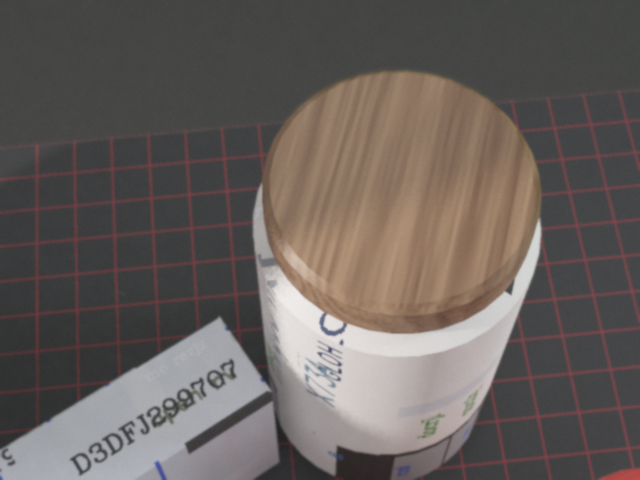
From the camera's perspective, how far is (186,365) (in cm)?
32.9

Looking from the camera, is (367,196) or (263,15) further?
(263,15)

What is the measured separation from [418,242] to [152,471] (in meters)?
0.105

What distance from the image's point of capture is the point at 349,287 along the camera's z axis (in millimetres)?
263

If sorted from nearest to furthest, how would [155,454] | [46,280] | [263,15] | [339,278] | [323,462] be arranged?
[339,278] → [155,454] → [323,462] → [46,280] → [263,15]

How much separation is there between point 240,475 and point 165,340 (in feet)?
0.198

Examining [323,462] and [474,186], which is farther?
[323,462]

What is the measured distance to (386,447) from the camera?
0.344m

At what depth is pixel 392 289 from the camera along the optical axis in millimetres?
263

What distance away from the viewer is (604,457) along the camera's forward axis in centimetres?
39.1

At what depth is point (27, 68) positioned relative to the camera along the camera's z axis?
4.104 feet

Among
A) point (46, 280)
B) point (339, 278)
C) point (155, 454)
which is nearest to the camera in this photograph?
point (339, 278)

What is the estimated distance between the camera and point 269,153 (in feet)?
0.920

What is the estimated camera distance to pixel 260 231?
0.290 meters

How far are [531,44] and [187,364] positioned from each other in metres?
1.003

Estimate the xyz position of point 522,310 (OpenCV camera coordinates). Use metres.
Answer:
(0.071, 0.025, 0.415)

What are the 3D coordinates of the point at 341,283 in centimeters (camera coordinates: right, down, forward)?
(0.5, 1.0, 26.3)

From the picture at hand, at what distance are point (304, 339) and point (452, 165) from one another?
5.6 cm

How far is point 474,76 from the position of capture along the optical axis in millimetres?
1247

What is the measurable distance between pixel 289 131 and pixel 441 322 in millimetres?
58

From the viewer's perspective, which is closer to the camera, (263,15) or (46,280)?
(46,280)

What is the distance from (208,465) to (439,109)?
131mm

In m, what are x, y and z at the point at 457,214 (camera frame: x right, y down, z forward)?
(0.032, -0.006, 0.271)
